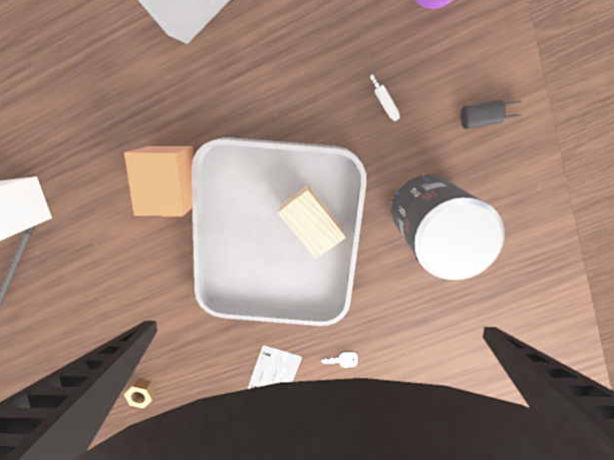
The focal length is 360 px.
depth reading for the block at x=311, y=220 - 38.0 cm
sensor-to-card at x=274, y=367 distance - 48.4 cm
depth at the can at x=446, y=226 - 29.9 cm
